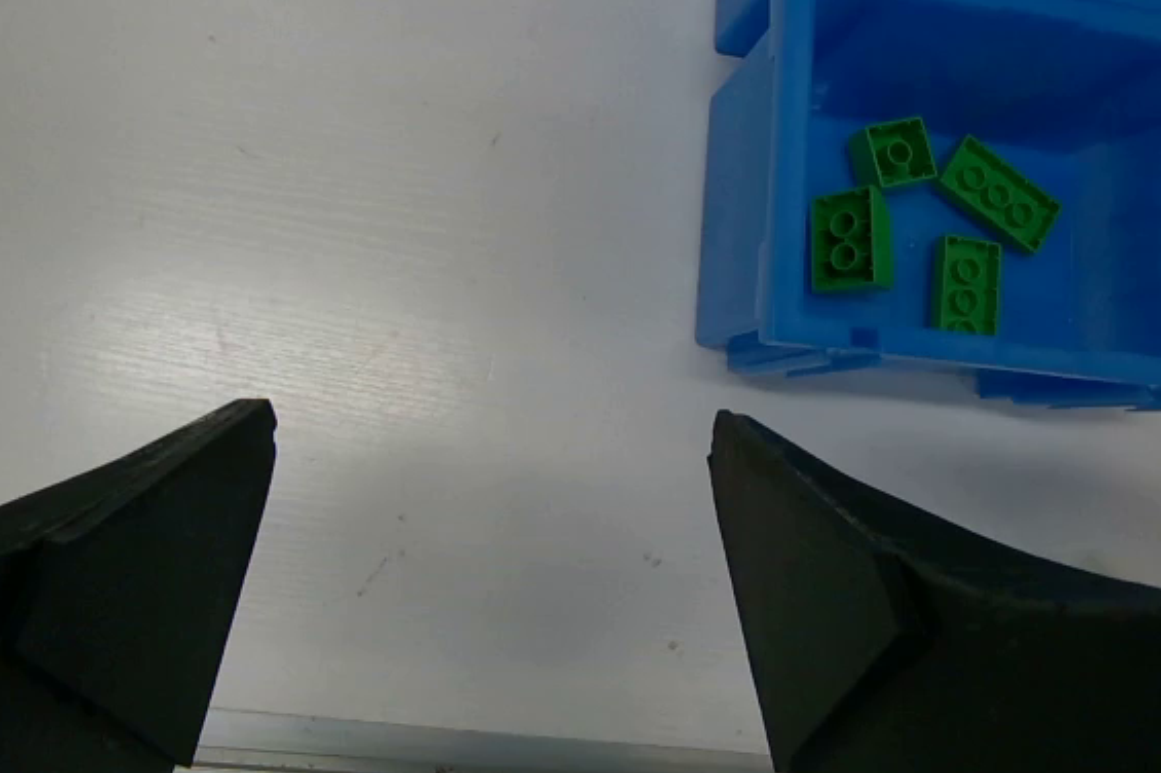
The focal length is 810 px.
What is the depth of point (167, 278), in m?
0.360
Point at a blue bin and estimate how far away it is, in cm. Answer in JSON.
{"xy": [1061, 79], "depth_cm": 35.7}
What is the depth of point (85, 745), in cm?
8.7
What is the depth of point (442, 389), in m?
0.371
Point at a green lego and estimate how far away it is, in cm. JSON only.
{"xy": [964, 286], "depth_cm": 40.3}
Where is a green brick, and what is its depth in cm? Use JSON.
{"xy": [979, 181], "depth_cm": 41.1}
